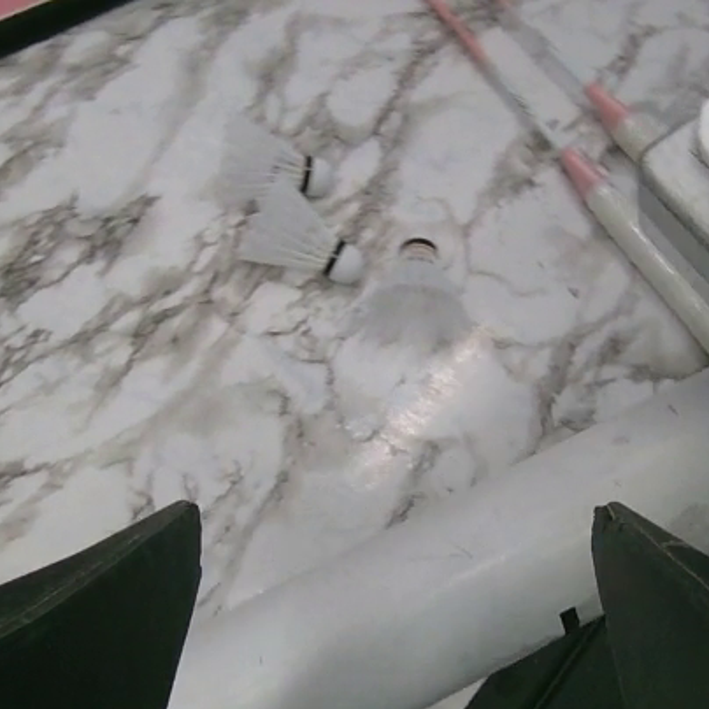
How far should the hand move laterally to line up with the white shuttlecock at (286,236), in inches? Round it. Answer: Left by 3in.
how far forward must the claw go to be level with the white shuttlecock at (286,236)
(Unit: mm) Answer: Around 293mm.
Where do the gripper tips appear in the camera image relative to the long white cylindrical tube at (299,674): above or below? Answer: Above.
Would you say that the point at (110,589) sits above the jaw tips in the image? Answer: No.
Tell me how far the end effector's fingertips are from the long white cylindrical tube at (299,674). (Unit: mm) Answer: Around 93mm.
